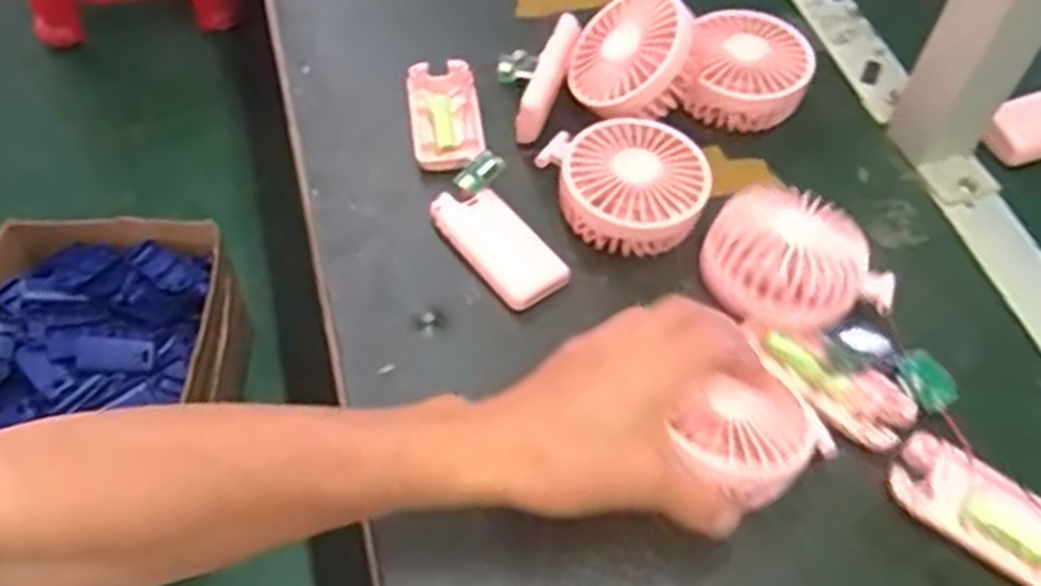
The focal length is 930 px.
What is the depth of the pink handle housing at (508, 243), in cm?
56.6
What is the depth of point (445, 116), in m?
0.63
